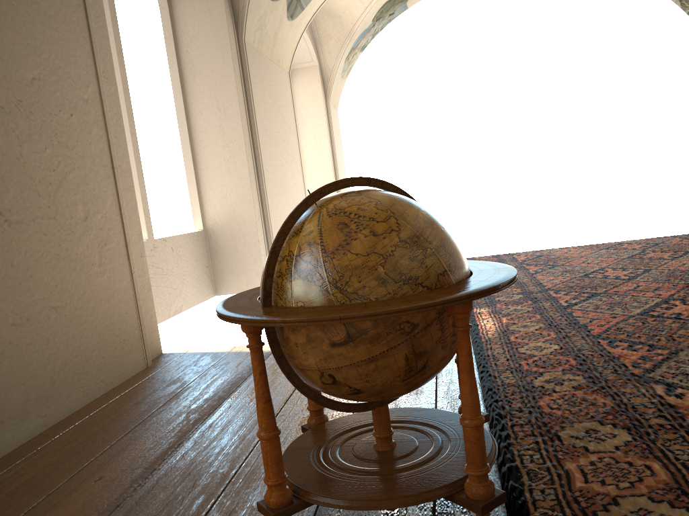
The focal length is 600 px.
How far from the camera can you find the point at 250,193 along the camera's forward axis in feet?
32.2

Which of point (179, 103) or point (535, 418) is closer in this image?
point (535, 418)

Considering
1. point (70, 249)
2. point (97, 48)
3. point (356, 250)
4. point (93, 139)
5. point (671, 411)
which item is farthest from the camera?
point (97, 48)

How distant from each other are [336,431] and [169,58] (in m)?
8.41

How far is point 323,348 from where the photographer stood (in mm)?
2214

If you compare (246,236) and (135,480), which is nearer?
(135,480)

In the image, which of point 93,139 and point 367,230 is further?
point 93,139

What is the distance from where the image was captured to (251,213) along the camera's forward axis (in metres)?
9.87

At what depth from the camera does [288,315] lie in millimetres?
2061

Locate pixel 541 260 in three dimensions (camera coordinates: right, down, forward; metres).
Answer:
(3.05, -0.15, 9.22)

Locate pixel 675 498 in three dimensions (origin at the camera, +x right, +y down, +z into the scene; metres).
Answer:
(1.30, 0.90, 2.34)

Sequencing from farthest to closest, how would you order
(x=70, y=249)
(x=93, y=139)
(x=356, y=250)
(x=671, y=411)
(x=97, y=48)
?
(x=97, y=48) > (x=93, y=139) > (x=70, y=249) > (x=671, y=411) > (x=356, y=250)

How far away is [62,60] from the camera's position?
4929 mm

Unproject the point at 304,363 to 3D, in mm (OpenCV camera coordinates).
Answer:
(-155, 365, 2312)

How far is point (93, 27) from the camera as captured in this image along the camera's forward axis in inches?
215

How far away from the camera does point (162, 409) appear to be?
438cm

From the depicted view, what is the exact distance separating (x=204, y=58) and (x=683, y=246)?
790cm

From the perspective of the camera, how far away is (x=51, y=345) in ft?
14.5

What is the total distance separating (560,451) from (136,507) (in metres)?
2.08

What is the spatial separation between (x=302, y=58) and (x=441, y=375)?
47.4 feet

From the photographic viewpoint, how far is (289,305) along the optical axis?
7.40 ft

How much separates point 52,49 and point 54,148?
831 mm

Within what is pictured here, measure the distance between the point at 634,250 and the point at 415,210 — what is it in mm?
7810
